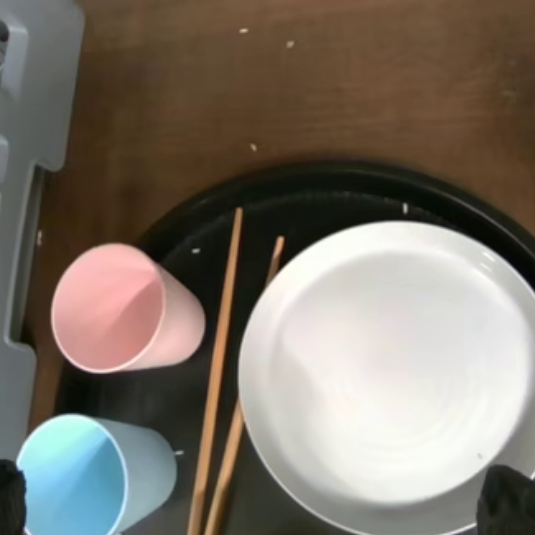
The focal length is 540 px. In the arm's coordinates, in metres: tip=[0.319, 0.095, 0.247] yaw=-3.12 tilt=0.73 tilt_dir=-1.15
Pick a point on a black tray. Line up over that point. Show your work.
Black tray: at (303, 200)
Going straight down, the gripper lands at: (386, 441)
Offset right in the image: about -0.048 m
Offset up in the image: about 0.164 m
Image right, in the arm's axes = (cos(yaw), sin(yaw)) = (cos(-3.12), sin(-3.12)) = (-1.000, -0.022)
Image up, in the arm's axes = (-sin(yaw), cos(yaw)) = (0.022, -1.000)
Move = offset right * image right + offset up * image up = -0.048 * (-1.000, -0.022) + 0.164 * (0.022, -1.000) = (0.052, -0.163) m
Goal = tip + move = (0.319, 0.095) + (0.052, -0.163) = (0.371, -0.068) m
Length of the move = sqrt(0.052^2 + (-0.163)^2) = 0.171 m
Lined up to begin with (within 0.02 m)? 0.171 >= 0.02, so no
